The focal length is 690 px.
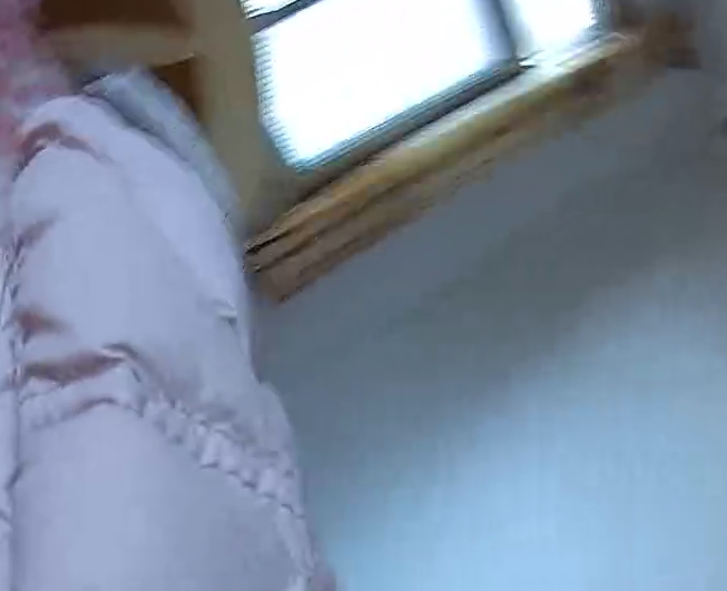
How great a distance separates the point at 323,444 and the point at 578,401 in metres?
0.868

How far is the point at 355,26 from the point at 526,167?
0.815m

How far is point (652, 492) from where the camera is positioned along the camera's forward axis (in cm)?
174.2

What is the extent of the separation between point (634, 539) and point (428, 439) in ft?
2.455

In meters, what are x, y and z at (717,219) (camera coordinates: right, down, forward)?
(1.340, -0.337, 2.331)

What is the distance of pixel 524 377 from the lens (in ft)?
7.194

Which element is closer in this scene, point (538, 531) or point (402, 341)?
point (538, 531)

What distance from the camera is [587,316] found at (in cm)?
226.7

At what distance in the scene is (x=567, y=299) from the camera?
7.709ft

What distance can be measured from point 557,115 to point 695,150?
0.849 metres

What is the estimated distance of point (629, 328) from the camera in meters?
2.160

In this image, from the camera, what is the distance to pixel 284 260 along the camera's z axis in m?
2.088

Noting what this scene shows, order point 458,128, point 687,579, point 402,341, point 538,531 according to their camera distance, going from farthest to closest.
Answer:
point 402,341 > point 458,128 > point 538,531 > point 687,579

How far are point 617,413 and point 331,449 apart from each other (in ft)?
3.131

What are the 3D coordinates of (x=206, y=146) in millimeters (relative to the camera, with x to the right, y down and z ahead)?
(-414, -420, 1842)

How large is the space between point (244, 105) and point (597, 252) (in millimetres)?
1365

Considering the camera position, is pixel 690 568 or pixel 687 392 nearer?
pixel 690 568

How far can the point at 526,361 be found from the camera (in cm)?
223.5

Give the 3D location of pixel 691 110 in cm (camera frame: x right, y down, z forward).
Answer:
(142.7, -82.9, 263.1)

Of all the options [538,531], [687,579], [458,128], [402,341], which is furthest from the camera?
[402,341]

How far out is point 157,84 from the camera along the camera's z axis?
68.04 inches

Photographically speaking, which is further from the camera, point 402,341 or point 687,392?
point 402,341

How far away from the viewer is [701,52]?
233.5cm
